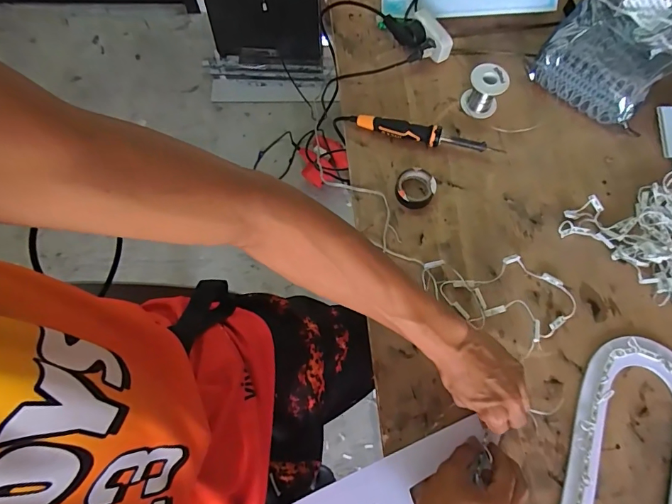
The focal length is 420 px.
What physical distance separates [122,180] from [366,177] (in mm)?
405

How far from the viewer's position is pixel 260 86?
5.209 feet

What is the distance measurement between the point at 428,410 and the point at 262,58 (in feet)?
5.009

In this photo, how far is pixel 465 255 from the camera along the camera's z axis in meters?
0.551

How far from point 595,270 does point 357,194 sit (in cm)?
33.1

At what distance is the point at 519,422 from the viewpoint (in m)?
0.419

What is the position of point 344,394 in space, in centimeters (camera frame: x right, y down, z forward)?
(1.2, 19.5, 57.5)

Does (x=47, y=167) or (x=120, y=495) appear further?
(x=120, y=495)

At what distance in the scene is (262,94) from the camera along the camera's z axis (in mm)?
1585

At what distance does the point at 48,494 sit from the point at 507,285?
498mm

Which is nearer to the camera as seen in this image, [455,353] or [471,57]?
[455,353]

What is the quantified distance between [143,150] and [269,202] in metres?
0.094

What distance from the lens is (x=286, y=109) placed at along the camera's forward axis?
5.096 feet

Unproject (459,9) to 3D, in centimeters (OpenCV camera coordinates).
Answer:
(20.3, -39.8, 67.1)

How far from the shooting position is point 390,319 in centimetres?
38.8

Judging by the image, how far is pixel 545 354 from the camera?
1.644 ft

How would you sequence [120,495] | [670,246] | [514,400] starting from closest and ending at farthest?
[120,495] → [514,400] → [670,246]

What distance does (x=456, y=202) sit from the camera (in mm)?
575

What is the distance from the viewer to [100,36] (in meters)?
1.708

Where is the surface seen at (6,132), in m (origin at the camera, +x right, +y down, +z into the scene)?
(-0.141, -0.052, 0.182)

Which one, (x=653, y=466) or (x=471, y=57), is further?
(x=471, y=57)

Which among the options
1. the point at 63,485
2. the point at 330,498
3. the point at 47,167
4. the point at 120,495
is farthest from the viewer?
the point at 330,498

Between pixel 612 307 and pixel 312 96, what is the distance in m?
1.325
